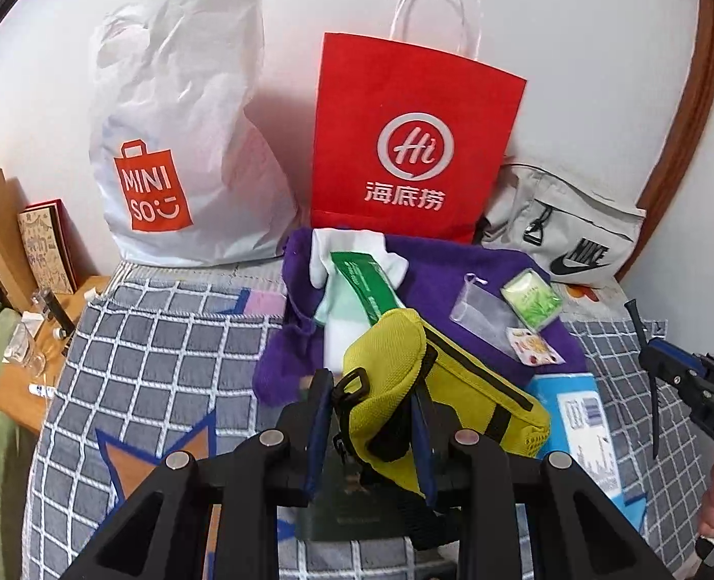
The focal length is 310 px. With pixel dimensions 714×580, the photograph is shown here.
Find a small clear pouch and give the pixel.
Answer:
(480, 309)

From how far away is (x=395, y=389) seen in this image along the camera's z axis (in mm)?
101

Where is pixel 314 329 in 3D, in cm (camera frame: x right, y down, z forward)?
(-4.1, 3.8, 29.7)

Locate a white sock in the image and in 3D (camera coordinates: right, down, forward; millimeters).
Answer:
(345,306), at (-11, 16, 303)

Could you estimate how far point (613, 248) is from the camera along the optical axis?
0.402 metres

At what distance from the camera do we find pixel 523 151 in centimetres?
44.1

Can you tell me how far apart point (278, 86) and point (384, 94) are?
17.2 cm

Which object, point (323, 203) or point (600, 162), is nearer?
point (323, 203)

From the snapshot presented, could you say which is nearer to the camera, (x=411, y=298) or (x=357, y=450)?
(x=357, y=450)

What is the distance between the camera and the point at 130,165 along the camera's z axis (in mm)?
226

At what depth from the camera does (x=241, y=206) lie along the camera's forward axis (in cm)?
30.0

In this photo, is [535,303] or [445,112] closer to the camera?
[445,112]

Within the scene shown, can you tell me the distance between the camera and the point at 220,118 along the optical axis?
22.1 cm

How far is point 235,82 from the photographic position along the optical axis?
0.692 ft

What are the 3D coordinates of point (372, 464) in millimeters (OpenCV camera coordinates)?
(5, 65, 103)

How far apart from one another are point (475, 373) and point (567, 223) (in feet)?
1.246

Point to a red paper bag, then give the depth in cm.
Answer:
(408, 148), 32.4 cm

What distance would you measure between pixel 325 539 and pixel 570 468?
6.05 inches

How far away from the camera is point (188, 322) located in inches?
11.98

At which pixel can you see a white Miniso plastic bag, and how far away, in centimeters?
(179, 148), 22.2 centimeters

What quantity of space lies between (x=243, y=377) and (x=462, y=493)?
0.818 ft

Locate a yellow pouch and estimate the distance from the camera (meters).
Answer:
(457, 380), 0.133 meters

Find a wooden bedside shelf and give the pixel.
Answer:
(17, 393)
